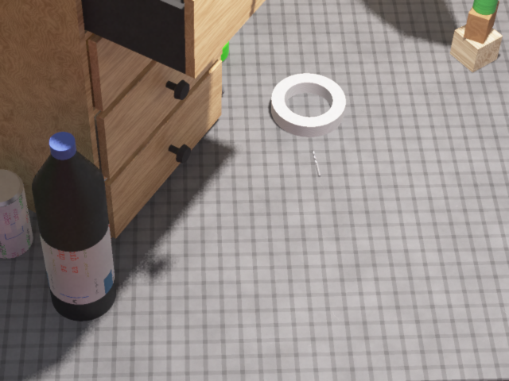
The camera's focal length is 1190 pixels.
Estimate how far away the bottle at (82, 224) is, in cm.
146.2
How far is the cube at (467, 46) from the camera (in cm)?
192.4
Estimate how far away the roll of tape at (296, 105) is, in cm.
184.2
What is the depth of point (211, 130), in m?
1.826
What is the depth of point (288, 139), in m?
1.819
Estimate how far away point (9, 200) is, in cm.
157.0
